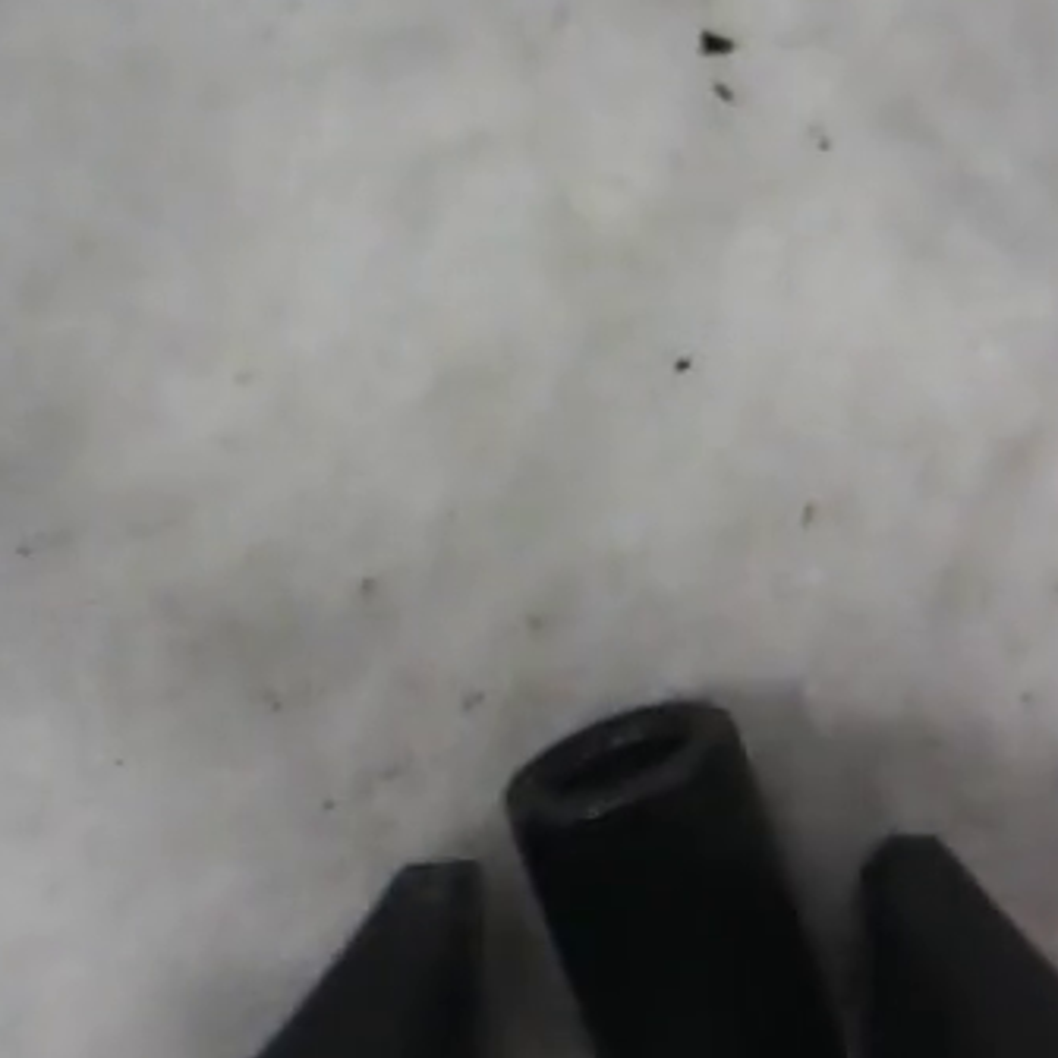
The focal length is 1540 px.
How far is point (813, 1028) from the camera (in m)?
0.11
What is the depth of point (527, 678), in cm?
12.1
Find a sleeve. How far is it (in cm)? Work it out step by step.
Location: (678, 1015)
Opposite edges: (579, 1009), (804, 927)
Span in pixels = sqrt((804 - 579)^2 + (1009 - 927)^2) = 239 px
True span: about 1.7 cm
Distance from the camera = focal length * true span / span in pixels = 1540 * 1.7 / 239 = 11.0 cm
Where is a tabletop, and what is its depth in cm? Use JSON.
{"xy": [114, 278], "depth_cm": 11.6}
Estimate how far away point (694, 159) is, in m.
0.11
